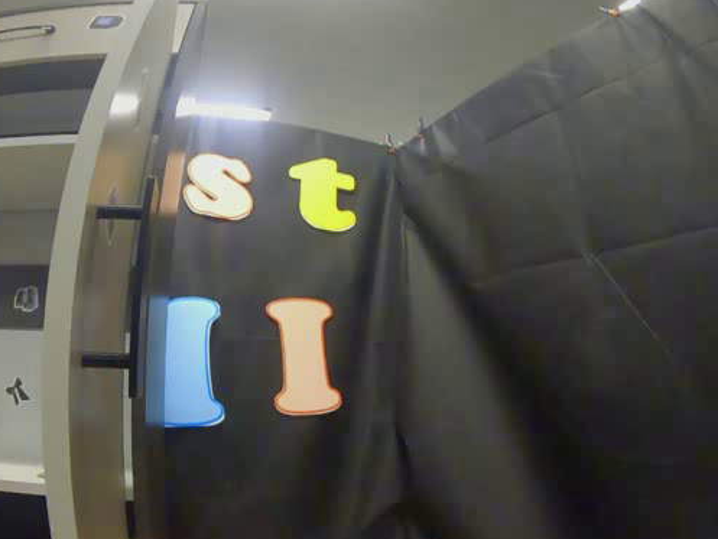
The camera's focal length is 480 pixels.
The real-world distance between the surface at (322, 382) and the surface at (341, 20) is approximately 61.6 in.
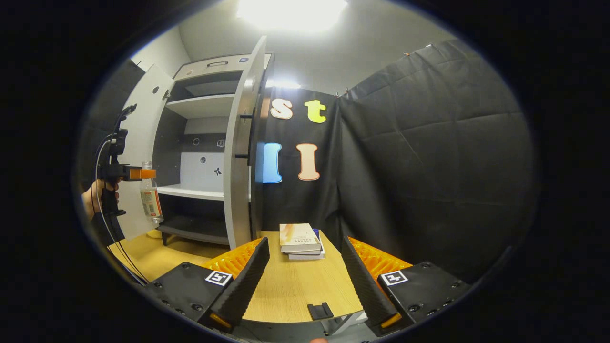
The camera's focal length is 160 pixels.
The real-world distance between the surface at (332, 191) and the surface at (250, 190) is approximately 30.5 in.
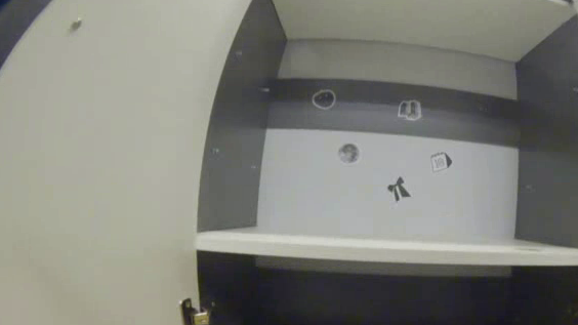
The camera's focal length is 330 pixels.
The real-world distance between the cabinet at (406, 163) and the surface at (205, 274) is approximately 17.1 in.
